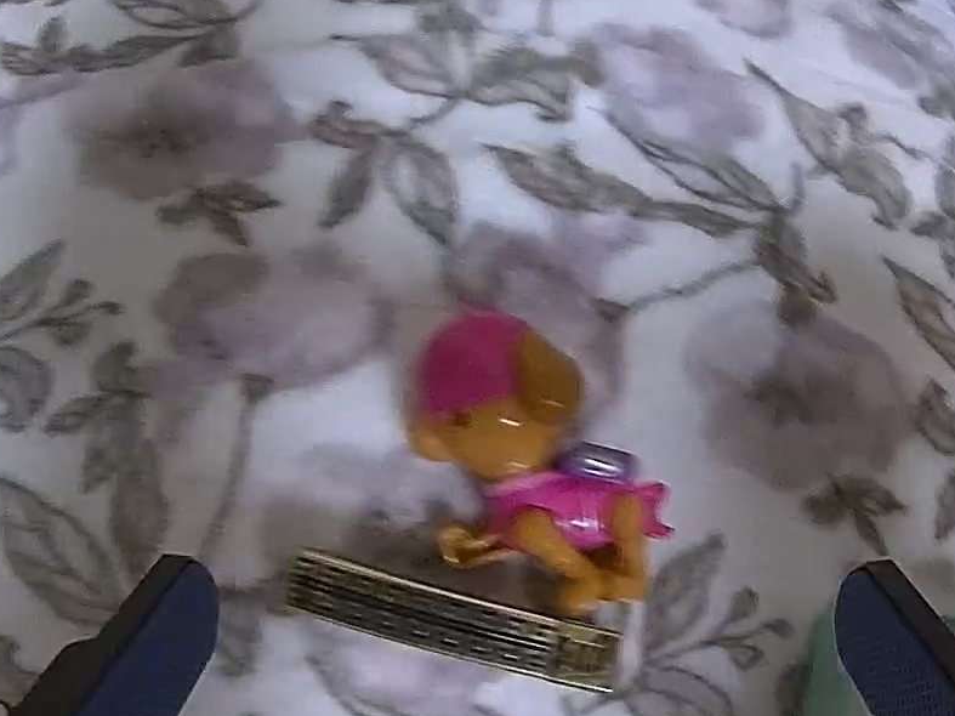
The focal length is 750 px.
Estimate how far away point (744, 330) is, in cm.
21.8
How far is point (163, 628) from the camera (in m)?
0.09
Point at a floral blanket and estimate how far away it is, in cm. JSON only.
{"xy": [18, 225], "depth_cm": 20.2}
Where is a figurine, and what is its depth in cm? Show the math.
Position in the image: (496, 399)
Edge pixels: (425, 348), (612, 600)
Size in the image = √((612 - 425)² + (600 - 348)²) = 314 px
Physical size ≈ 7.4 cm
Depth = focal length · physical size / size in the image = 750 · 7.4 / 314 = 17.7 cm
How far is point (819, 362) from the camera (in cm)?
21.8
